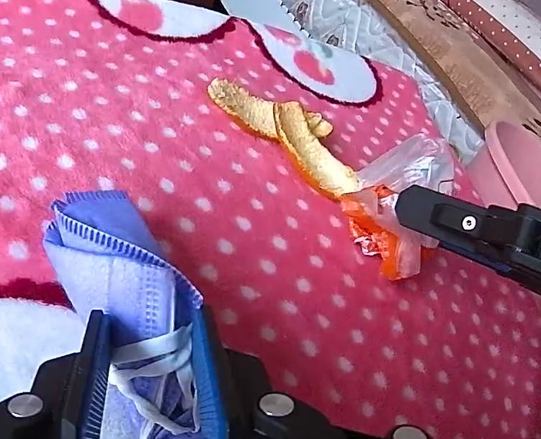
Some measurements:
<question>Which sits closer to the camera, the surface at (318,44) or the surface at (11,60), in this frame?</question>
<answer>The surface at (11,60).</answer>
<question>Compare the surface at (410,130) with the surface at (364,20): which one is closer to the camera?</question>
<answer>The surface at (410,130).</answer>
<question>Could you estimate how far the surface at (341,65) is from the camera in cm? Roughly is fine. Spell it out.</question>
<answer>Thirty-four centimetres.</answer>
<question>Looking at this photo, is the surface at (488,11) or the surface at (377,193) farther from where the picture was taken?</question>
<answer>The surface at (488,11).</answer>
